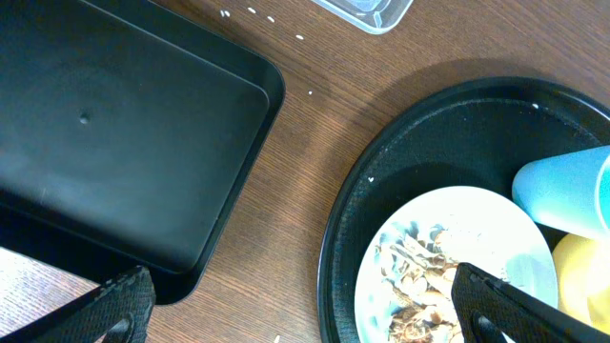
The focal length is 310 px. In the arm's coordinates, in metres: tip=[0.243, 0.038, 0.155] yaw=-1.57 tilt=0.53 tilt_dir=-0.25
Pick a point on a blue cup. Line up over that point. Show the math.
Blue cup: at (562, 182)
Going straight down, the gripper lands at: (275, 223)
Gap right in the picture: about 0.216 m
Gap up in the picture: about 0.037 m
Picture right, in the arm's axes = (cos(yaw), sin(yaw)) = (cos(-1.57), sin(-1.57)) = (0.001, -1.000)
Picture up, in the arm's axes = (-sin(yaw), cos(yaw)) = (1.000, 0.001)
Move = gap right * picture right + gap up * picture up = 0.216 * (0.001, -1.000) + 0.037 * (1.000, 0.001) = (0.037, -0.216) m
Target = tip + move = (0.243, 0.038) + (0.037, -0.216) = (0.280, -0.178) m
Distance to move = sqrt(0.037^2 + (-0.216)^2) = 0.219 m
Lined up already (within 0.02 m)? 0.219 >= 0.02, so no
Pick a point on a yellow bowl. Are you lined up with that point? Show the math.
Yellow bowl: at (581, 253)
Going straight down, the gripper lands at: (275, 223)
Gap right in the picture: about 0.258 m
Gap up in the picture: about -0.023 m
Picture right, in the arm's axes = (cos(yaw), sin(yaw)) = (cos(-1.57), sin(-1.57)) = (0.001, -1.000)
Picture up, in the arm's axes = (-sin(yaw), cos(yaw)) = (1.000, 0.001)
Move = gap right * picture right + gap up * picture up = 0.258 * (0.001, -1.000) + (-0.023) * (1.000, 0.001) = (-0.023, -0.258) m
Target = tip + move = (0.243, 0.038) + (-0.023, -0.258) = (0.220, -0.220) m
Distance to move = sqrt((-0.023)^2 + (-0.258)^2) = 0.259 m
Lined up (within 0.02 m)? 0.259 >= 0.02, so no
